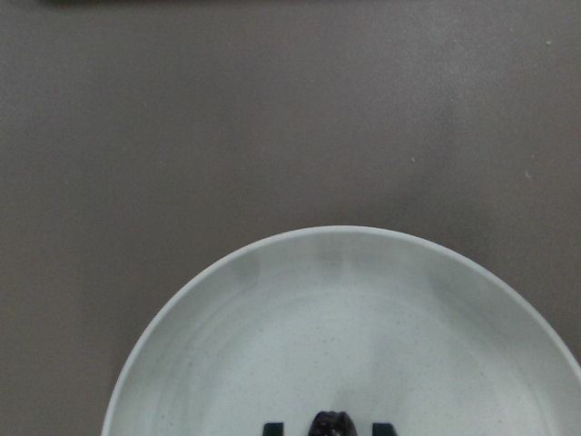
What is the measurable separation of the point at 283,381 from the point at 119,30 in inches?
8.08

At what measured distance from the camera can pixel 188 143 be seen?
21.9cm

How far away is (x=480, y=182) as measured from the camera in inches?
7.89

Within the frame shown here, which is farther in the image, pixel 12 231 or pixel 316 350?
pixel 12 231

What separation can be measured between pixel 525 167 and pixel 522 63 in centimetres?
5.3

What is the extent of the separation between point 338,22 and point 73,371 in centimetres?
22.3

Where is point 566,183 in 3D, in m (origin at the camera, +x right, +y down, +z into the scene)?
(0.129, -0.015, 0.196)

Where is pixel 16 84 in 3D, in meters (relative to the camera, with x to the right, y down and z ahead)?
(-0.154, -0.074, 0.234)

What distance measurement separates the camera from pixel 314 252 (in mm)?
186

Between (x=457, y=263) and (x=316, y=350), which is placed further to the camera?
(x=316, y=350)

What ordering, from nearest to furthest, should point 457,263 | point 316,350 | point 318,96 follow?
point 457,263 < point 316,350 < point 318,96

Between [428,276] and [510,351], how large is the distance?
0.045m

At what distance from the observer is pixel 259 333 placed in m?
0.196

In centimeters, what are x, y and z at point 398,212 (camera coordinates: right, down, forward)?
(5.1, -0.2, 20.2)

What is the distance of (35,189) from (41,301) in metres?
0.059

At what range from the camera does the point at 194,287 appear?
0.182 metres

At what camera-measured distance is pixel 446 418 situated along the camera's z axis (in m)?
0.183

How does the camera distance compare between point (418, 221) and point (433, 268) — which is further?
point (418, 221)

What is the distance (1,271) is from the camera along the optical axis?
21.8 cm

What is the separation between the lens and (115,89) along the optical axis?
0.747 feet

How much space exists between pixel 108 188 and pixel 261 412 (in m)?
0.136

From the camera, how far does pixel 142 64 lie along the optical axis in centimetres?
22.8

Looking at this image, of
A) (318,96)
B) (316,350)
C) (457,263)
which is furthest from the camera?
(318,96)
